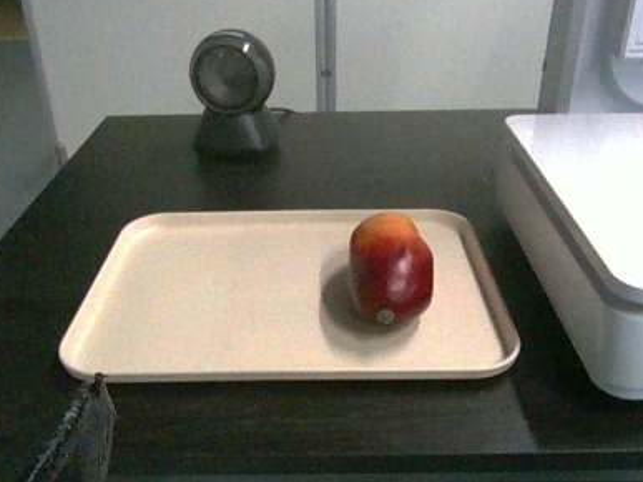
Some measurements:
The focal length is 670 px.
depth of the surface at (47, 318)
a: 789 millimetres b: 487 millimetres

b: 487 millimetres

What distance is the surface at (608, 17) from the camera at?
a: 156 millimetres b: 616 millimetres c: 246 millimetres d: 389 millimetres

b: 616 millimetres

Tell me the distance between the camera and the surface at (555, 311).
a: 472 millimetres b: 2279 millimetres c: 215 millimetres d: 1037 millimetres

a: 472 millimetres

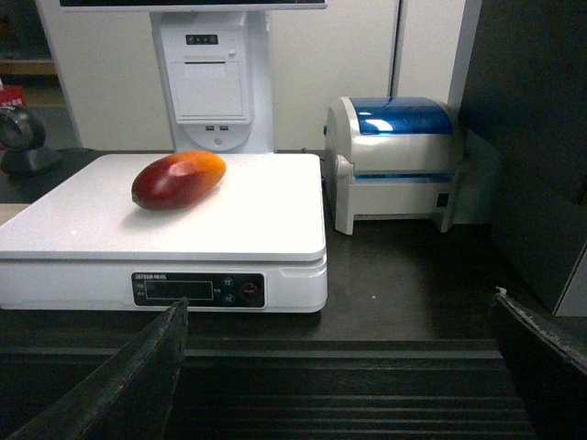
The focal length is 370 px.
depth of the surface at (19, 177)
a: 395 millimetres b: 2700 millimetres c: 1423 millimetres d: 750 millimetres

d: 750 millimetres

What distance is the surface at (259, 268) from the camera at?
a: 361 millimetres b: 180 millimetres c: 45 millimetres d: 90 millimetres

a: 361 millimetres

Tell me the distance between the camera and the surface at (136, 412).
a: 39 millimetres b: 263 millimetres c: 73 millimetres d: 139 millimetres

c: 73 millimetres

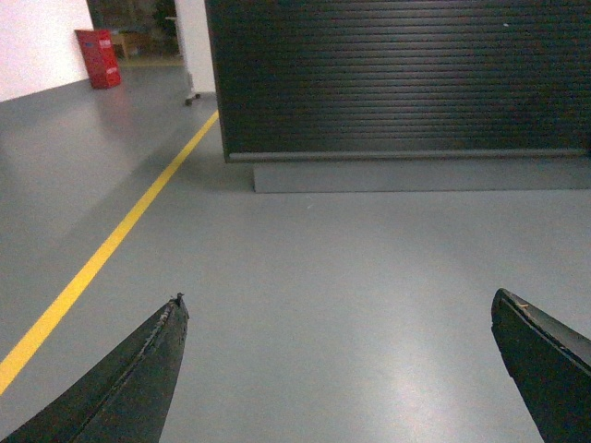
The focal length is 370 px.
depth of the surface at (328, 74)
a: 1853 millimetres b: 1209 millimetres c: 4352 millimetres d: 2840 millimetres

b: 1209 millimetres

What distance is the surface at (327, 102) from the camera at?
a: 1252 millimetres b: 288 millimetres c: 767 millimetres d: 470 millimetres

a: 1252 millimetres

Tell me the distance between the camera and the surface at (560, 77).
a: 1189 millimetres b: 5106 millimetres c: 10583 millimetres d: 2464 millimetres

a: 1189 millimetres

